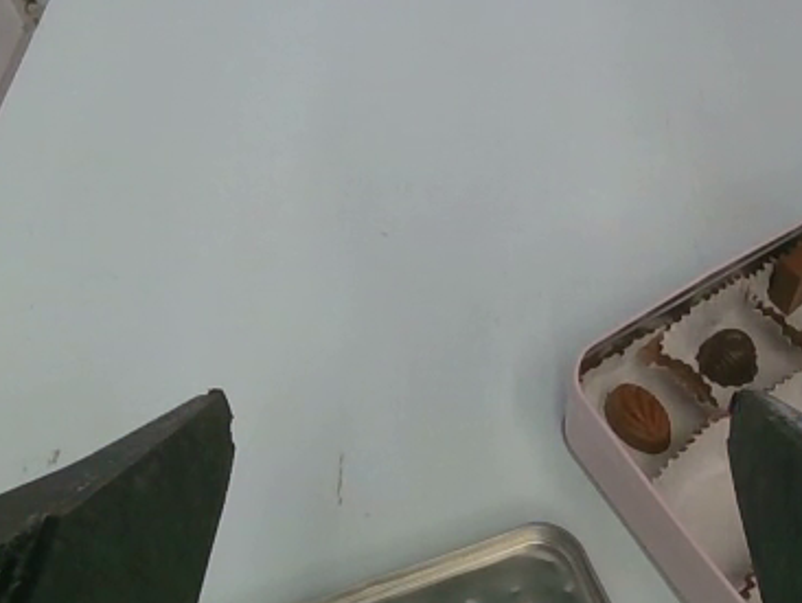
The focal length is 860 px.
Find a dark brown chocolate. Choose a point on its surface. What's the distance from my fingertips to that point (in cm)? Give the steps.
Where the fingertips would meet: at (476, 416), depth ≈ 14.9 cm
Dark brown chocolate: at (726, 356), depth ≈ 40.8 cm
Forward = object depth - fingertip depth = 40.8 - 14.9 = 25.9 cm
Right of the fingertips ≈ 11.6 cm
Down from the fingertips ≈ 0.2 cm
Straight-line distance = √(forward² + right² + down²) = √(25.9² + 11.6² + 0.2²) = 28.4 cm
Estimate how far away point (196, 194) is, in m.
0.496
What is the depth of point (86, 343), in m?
0.439
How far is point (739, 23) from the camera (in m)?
0.578
